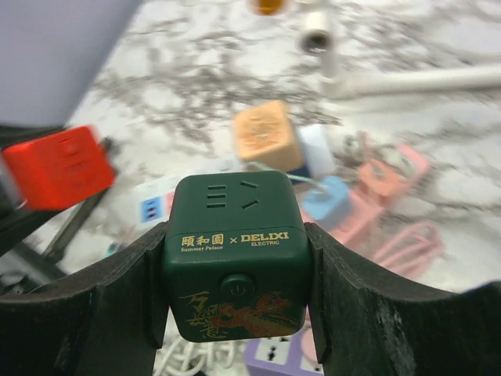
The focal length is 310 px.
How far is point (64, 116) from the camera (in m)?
0.696
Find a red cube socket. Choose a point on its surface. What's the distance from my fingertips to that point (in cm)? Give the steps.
Where the fingertips would meet: pixel (240, 230), depth ≈ 14.9 cm
Red cube socket: pixel (59, 168), depth ≈ 25.5 cm
Ahead = object depth − fingertip depth = 25.5 − 14.9 = 10.6 cm
Right of the fingertips ≈ -15.6 cm
Down from the fingertips ≈ -3.7 cm
Distance = √(ahead² + right² + down²) = √(10.6² + (-15.6)² + (-3.7)²) = 19.2 cm
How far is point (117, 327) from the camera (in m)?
0.082
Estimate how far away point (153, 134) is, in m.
0.556
